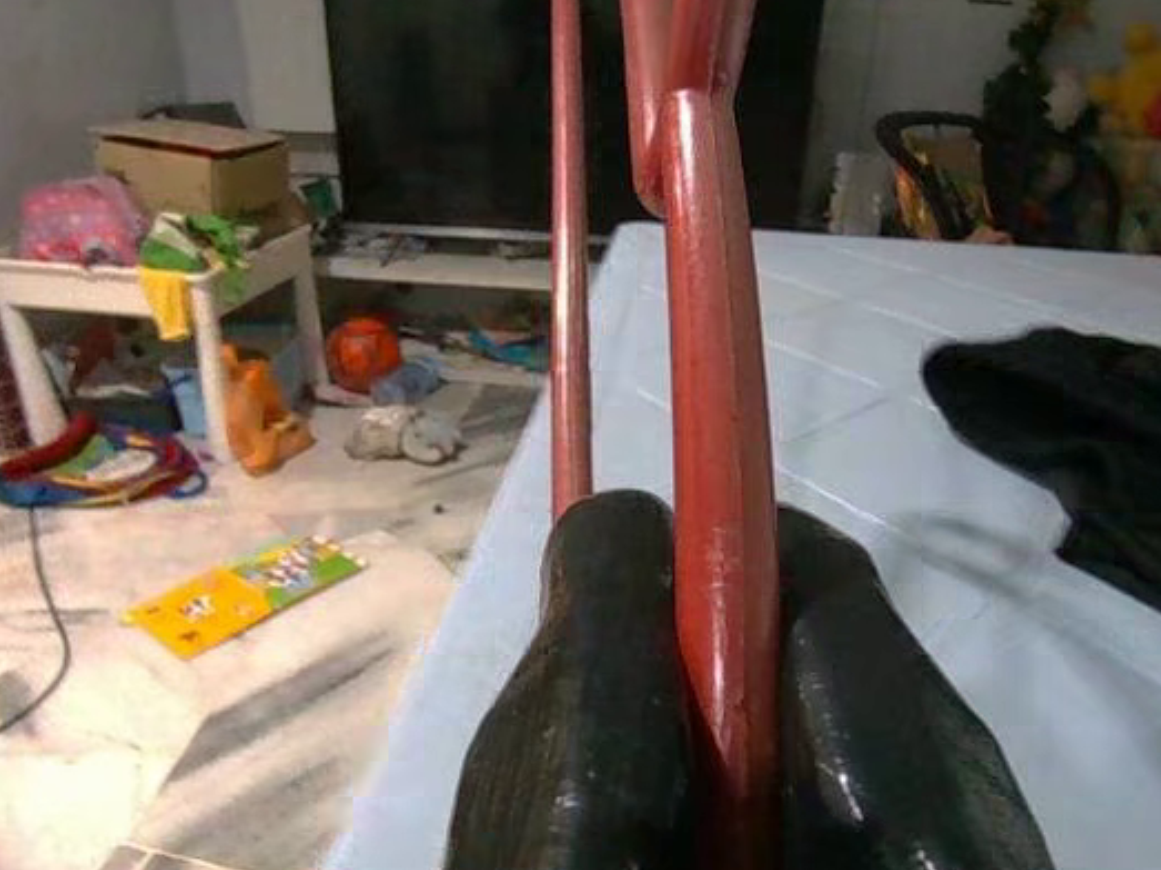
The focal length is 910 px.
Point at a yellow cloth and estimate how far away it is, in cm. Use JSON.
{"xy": [165, 287], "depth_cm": 164.0}
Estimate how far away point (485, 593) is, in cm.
27.0
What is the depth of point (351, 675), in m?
1.283
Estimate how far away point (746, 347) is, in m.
0.077
